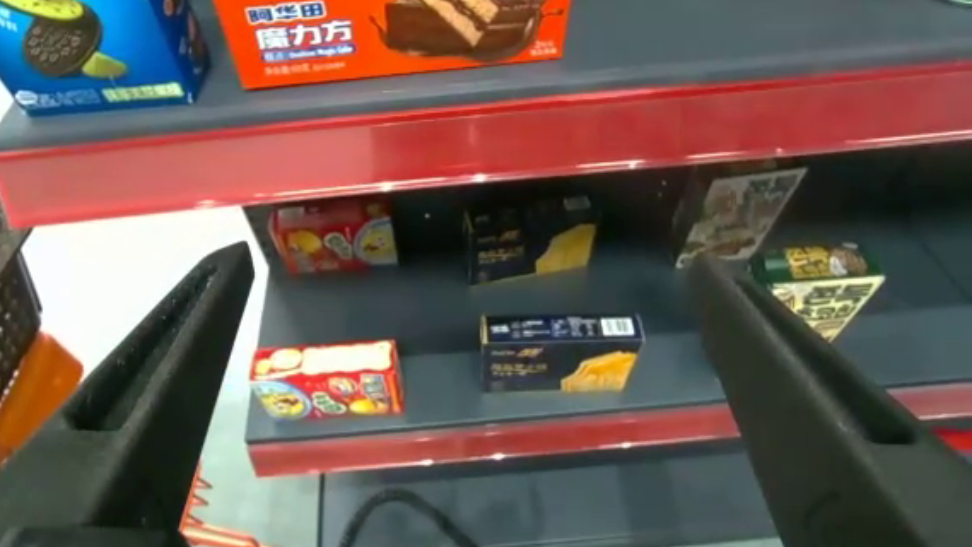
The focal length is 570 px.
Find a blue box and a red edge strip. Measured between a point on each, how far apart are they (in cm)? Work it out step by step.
Blue box: pixel (93, 47), depth ≈ 26.7 cm
Red edge strip: pixel (627, 129), depth ≈ 28.6 cm
Gap in the image plane ≈ 26.0 cm
Depth gap = 28.6 − 26.7 = 1.9 cm
Distance = √(gap in the image plane² + depth gap²) = √(26.0² + 1.9²) = 26.1 cm
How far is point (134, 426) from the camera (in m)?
0.081
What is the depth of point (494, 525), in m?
0.938
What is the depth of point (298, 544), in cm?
95.9
